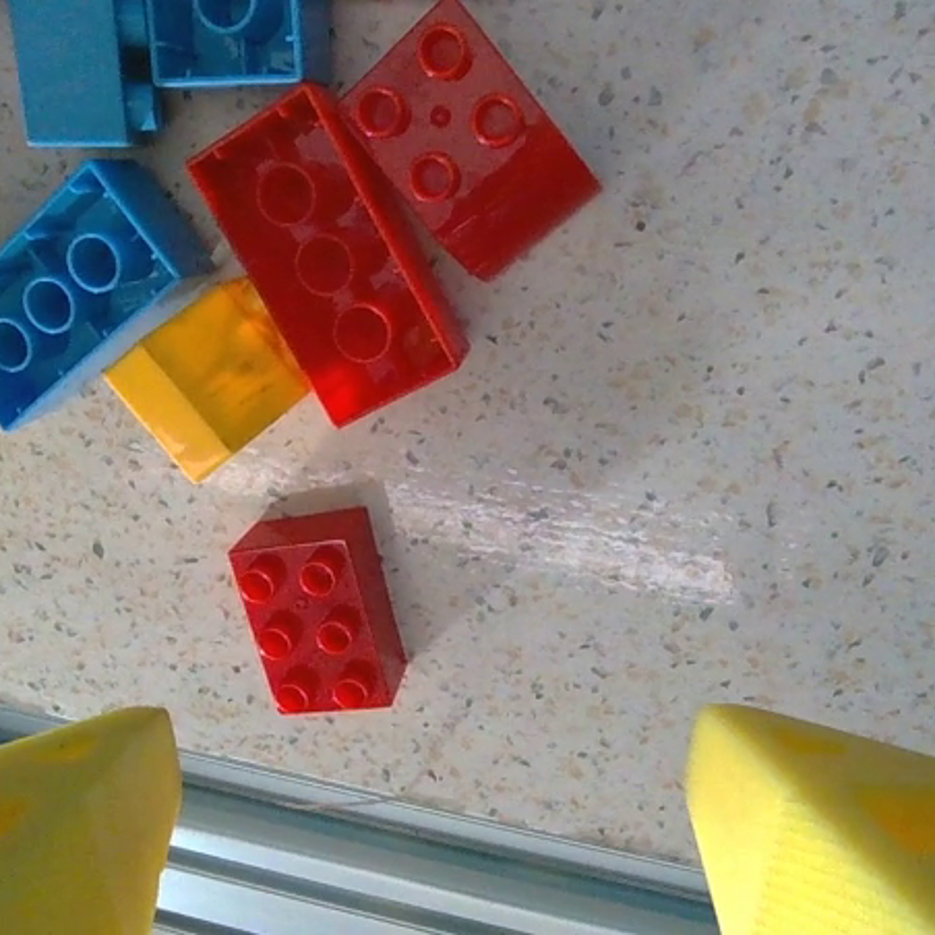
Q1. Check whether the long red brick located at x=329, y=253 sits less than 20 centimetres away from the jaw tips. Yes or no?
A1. Yes.

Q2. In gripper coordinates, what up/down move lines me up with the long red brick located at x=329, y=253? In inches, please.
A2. It's 1.3 inches up in the gripper's frame.

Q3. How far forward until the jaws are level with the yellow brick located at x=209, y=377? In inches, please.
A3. 3.8 inches along the approach axis.

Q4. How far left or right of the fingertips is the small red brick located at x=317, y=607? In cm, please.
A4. I'd say 2.7 centimetres left.

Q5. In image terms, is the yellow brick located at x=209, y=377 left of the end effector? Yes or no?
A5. Yes.

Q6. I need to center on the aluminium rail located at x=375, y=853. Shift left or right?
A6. Pretty sure it's left.

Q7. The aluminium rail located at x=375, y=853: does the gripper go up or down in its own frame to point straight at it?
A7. Shift down.

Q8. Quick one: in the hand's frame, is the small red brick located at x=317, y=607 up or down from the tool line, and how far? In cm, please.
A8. It's 5.1 centimetres down.

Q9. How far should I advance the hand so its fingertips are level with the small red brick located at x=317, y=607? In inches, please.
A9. Approximately 3.7 inches.

